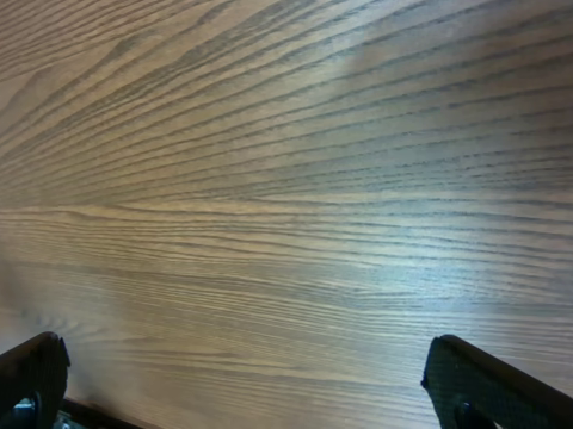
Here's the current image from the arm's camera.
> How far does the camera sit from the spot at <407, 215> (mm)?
231mm.
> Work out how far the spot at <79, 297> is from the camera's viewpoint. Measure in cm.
43.3cm.
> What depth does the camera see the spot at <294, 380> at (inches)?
13.7in.
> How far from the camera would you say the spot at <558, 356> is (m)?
0.241m.
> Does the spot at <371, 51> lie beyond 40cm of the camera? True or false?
False.
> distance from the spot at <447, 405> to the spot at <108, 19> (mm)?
273mm.
